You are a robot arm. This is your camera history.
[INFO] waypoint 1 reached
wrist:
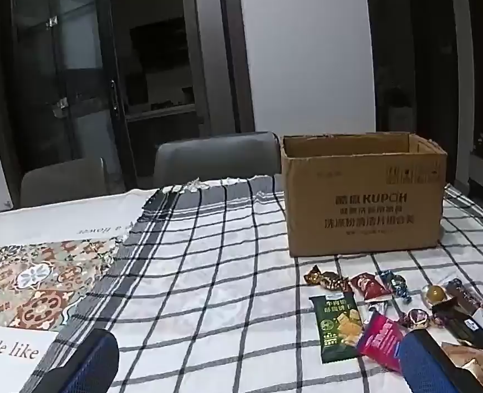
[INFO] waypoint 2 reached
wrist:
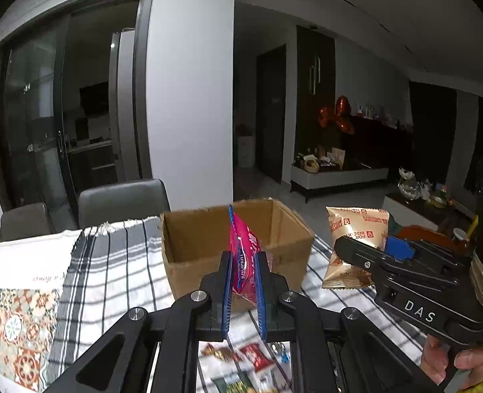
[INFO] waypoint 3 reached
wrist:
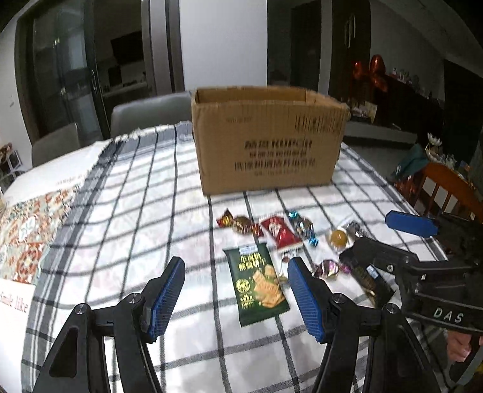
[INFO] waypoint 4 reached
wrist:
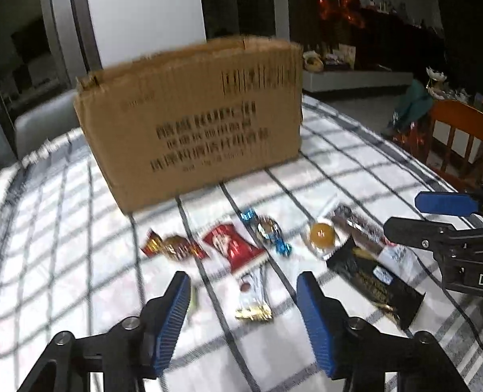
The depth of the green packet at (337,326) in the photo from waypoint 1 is 12.6 inches.
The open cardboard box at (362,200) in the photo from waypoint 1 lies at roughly 17.4 inches from the camera.
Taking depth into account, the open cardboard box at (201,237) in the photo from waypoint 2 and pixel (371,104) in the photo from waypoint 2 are 143.0 inches apart.
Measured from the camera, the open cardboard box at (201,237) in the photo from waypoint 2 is 15.9 inches away.
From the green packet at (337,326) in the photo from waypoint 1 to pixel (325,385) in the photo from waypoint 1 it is 2.8 inches.
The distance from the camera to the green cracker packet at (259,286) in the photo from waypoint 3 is 7.2 inches.
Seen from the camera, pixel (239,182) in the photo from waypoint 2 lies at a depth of 121.0 inches.
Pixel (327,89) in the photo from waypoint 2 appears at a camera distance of 91.2 inches.
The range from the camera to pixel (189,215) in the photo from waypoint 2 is 14.8 inches.
